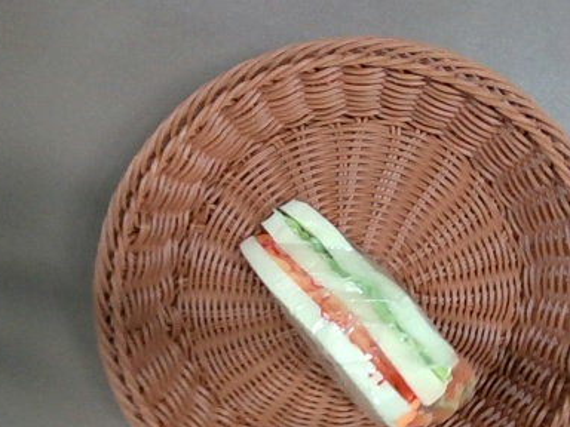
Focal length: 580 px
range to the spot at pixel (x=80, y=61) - 357 millimeters
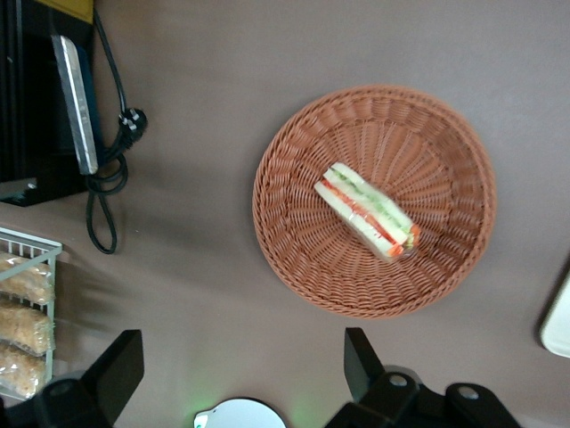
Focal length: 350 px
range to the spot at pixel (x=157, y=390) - 618 millimeters
